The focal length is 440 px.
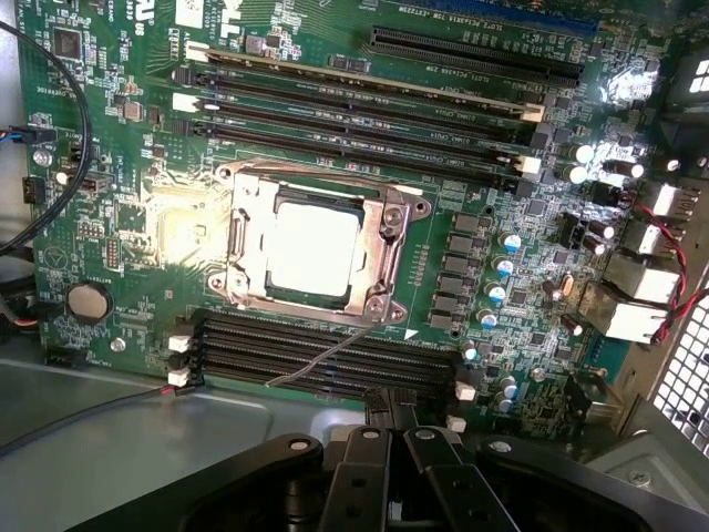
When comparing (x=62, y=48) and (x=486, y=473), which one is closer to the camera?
(x=486, y=473)

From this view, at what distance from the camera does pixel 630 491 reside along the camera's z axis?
81 mm

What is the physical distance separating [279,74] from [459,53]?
77mm

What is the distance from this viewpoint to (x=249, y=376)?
23.9 cm

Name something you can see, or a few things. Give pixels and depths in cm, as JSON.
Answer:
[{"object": "motherboard", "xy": [111, 223], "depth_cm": 21.8}]

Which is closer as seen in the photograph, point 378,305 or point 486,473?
point 486,473

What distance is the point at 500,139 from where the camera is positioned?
0.639 ft

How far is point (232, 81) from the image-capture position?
19.2cm

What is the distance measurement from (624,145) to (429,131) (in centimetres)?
8.9

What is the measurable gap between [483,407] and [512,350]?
1.49 inches

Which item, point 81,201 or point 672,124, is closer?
point 672,124

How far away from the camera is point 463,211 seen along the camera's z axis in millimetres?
209

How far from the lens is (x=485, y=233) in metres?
0.212

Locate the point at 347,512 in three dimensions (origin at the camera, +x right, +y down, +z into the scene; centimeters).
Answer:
(-0.1, 4.2, 7.4)

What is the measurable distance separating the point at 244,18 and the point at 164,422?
0.633 ft

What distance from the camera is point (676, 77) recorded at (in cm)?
18.6

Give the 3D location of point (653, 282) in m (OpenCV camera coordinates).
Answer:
(0.130, 0.005, 0.188)

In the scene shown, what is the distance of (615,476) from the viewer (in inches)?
7.16
